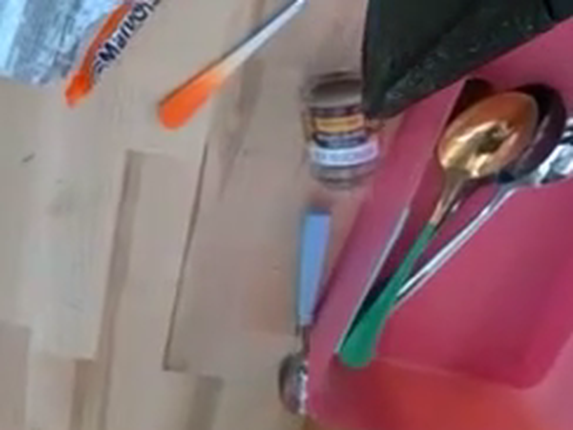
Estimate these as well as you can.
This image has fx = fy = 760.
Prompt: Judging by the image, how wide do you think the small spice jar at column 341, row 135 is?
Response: 4.0 centimetres

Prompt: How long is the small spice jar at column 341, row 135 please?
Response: 5.8 centimetres

